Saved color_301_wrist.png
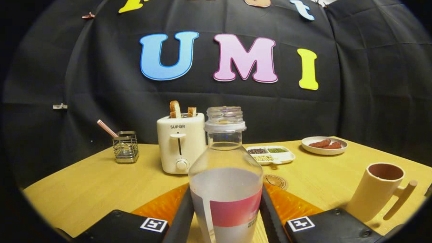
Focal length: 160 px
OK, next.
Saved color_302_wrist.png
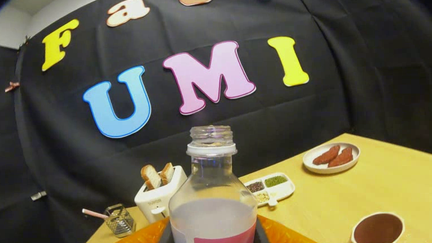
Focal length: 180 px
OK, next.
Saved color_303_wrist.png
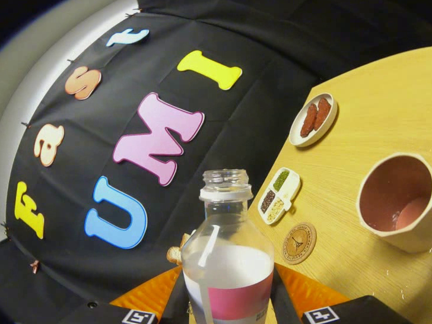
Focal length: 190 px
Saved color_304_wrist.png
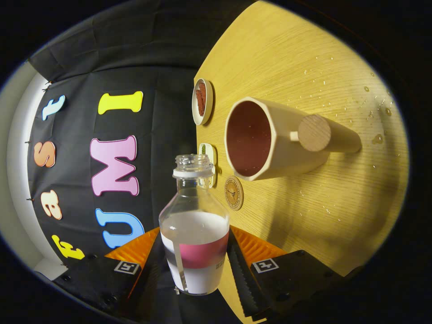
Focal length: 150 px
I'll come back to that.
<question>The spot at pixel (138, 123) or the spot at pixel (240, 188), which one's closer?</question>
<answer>The spot at pixel (240, 188).</answer>
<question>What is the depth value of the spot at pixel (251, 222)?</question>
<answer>~332 millimeters.</answer>
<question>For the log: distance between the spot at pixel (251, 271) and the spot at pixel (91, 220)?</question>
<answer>~951 millimeters.</answer>
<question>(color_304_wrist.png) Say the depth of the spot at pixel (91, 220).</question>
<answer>~564 millimeters.</answer>
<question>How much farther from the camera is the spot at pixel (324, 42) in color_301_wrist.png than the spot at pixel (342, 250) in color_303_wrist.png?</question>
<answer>576 millimeters.</answer>
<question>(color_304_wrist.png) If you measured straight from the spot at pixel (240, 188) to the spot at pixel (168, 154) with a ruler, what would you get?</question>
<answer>~499 millimeters.</answer>
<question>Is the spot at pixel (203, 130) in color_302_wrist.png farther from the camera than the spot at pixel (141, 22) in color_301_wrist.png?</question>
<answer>No.</answer>
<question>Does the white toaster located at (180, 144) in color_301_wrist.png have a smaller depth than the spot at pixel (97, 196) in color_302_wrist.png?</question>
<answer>Yes.</answer>
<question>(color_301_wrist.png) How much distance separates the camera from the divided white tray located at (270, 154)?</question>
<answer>~496 millimeters.</answer>
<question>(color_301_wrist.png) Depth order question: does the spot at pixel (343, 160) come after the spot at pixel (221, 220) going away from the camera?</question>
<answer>Yes.</answer>
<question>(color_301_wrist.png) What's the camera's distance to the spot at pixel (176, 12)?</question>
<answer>~651 millimeters.</answer>
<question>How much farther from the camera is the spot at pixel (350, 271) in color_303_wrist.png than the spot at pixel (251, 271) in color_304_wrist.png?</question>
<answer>128 millimeters.</answer>
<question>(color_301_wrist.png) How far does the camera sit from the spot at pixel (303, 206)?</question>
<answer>~85 millimeters.</answer>
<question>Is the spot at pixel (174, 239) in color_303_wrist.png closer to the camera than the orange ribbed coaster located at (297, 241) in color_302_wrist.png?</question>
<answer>No.</answer>
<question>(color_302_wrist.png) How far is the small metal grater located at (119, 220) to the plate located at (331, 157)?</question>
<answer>~746 millimeters.</answer>
